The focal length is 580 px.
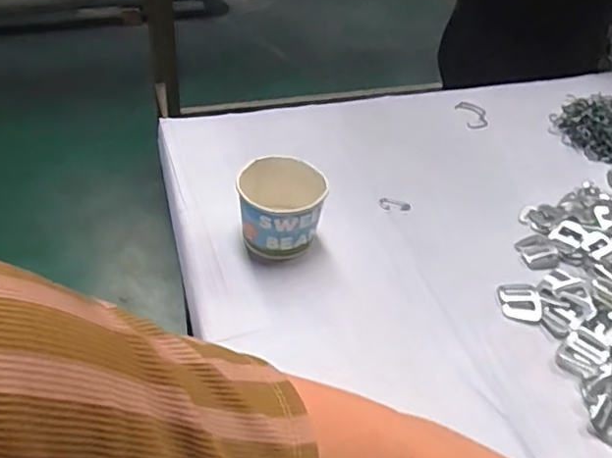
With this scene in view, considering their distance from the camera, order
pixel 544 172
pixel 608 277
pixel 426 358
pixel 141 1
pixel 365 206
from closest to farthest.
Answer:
pixel 426 358 < pixel 608 277 < pixel 365 206 < pixel 544 172 < pixel 141 1

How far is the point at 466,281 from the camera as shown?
614mm

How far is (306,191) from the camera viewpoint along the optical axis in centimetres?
62.0

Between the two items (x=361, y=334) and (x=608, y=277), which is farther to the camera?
(x=608, y=277)

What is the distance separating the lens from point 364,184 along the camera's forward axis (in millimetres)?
713

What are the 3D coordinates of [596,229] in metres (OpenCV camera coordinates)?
(0.322, -0.001, 0.659)

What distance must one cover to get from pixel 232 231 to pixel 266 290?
0.295ft

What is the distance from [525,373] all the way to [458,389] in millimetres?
68

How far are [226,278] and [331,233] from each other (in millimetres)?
129

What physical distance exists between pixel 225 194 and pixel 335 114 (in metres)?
0.239

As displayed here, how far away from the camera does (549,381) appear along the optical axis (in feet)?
1.751

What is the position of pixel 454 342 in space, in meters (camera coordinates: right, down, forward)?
(0.140, 0.107, 0.561)

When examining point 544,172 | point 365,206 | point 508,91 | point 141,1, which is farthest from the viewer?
point 141,1

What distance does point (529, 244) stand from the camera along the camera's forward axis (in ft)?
2.152

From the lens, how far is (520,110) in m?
0.877

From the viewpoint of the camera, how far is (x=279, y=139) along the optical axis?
0.775m

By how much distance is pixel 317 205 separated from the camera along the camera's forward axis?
1.916ft

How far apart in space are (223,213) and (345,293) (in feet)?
0.562

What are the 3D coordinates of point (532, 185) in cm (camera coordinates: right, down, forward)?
(28.8, -5.6, 75.0)

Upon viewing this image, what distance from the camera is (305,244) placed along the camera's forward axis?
61.5 cm

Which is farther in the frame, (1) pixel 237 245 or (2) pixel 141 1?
(2) pixel 141 1

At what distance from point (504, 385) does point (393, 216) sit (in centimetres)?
23.3

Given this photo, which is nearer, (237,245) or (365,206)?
(237,245)
